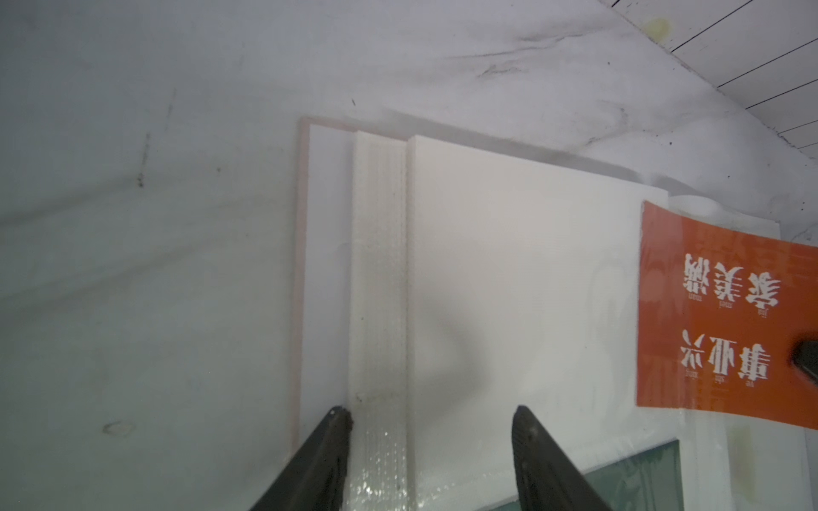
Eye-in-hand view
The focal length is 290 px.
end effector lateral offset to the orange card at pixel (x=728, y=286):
Right by 18 centimeters.
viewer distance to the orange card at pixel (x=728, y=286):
17 centimeters.
